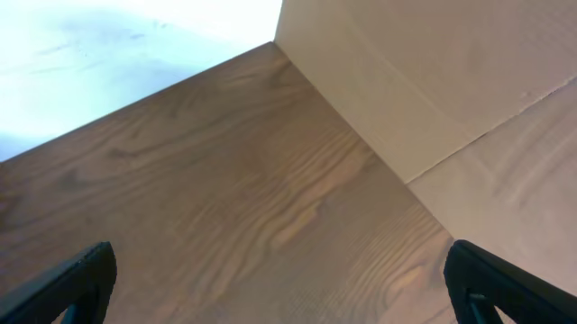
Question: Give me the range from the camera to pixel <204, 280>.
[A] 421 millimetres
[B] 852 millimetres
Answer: A

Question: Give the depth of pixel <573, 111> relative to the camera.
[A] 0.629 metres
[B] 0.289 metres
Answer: B

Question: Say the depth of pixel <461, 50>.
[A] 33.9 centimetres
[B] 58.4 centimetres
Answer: A

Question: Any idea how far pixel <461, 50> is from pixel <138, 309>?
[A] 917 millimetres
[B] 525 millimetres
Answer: B

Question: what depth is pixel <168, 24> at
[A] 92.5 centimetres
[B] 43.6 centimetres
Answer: B

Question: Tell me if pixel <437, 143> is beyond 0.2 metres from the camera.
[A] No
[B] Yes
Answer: B

